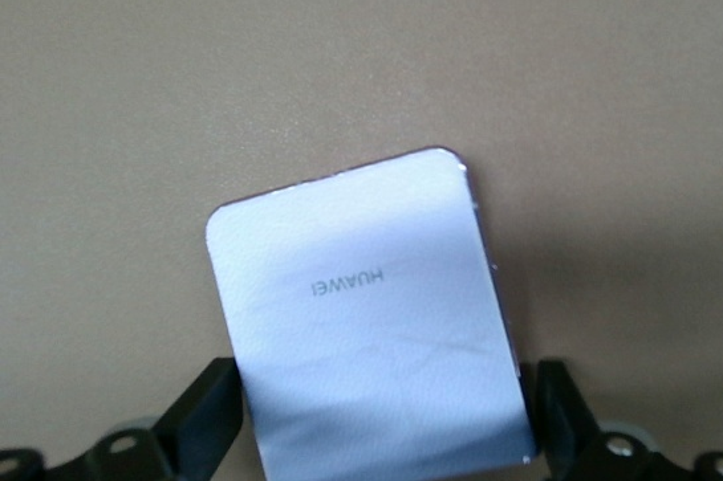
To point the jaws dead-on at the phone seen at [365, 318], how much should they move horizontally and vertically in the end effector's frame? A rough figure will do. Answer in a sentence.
Move the gripper 0.01 metres left and 0.03 metres up.
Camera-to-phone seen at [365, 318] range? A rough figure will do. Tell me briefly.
About 0.14 metres from the camera.
